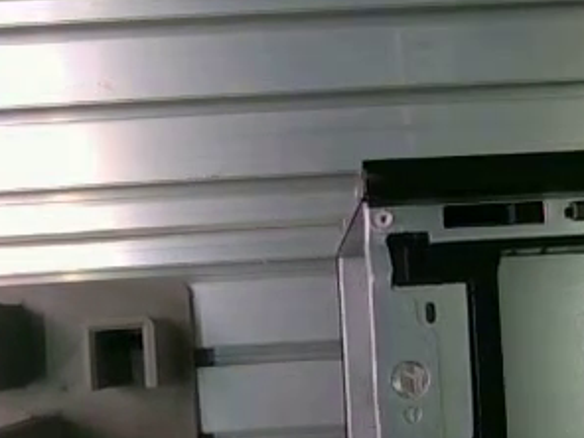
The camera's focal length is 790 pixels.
1. Could you check which is nearer to the camera, the spot at (26, 241) or the spot at (579, 310)? Answer in JSON.
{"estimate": "spot at (579, 310)"}
2. Is it the case that the spot at (373, 281) lies farther from the camera than the spot at (241, 310)? Answer in JSON.
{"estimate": false}
3. What distance separates the spot at (322, 259) from the camera, in cm? Answer in JSON.
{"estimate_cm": 37.4}
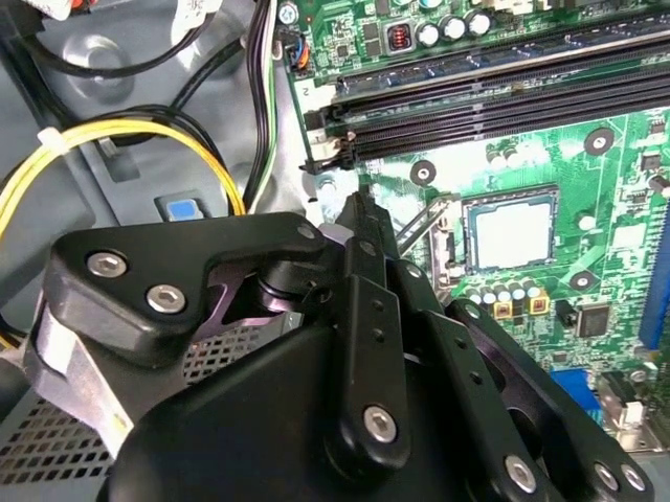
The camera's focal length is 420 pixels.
4. Could you check which is nearer to the camera, the spot at (251, 203) or the spot at (117, 429)? Answer in JSON.
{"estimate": "spot at (117, 429)"}
5. Is it the case that the spot at (592, 396) lies farther from the camera than the spot at (608, 236)? Answer in JSON.
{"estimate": true}
6. What distance separates the spot at (294, 438) from the camera, in cm? Answer in JSON.
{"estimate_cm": 6.3}
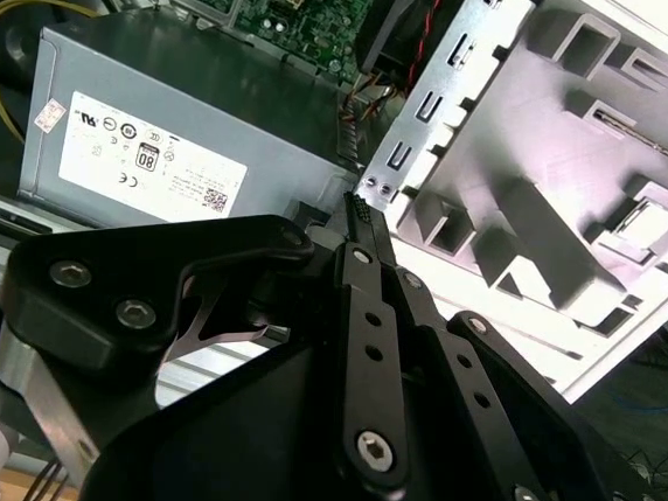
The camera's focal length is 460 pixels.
7. Could you check which is nearer to the camera, the spot at (577, 13) or the spot at (549, 424)? Answer in JSON.
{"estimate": "spot at (549, 424)"}
8. Is it the case that the spot at (239, 495) lies farther from the camera than the spot at (303, 62)? Answer in JSON.
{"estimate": false}
9. What distance separates the spot at (362, 356) from the camera, in cm? Answer in JSON.
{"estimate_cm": 8.3}
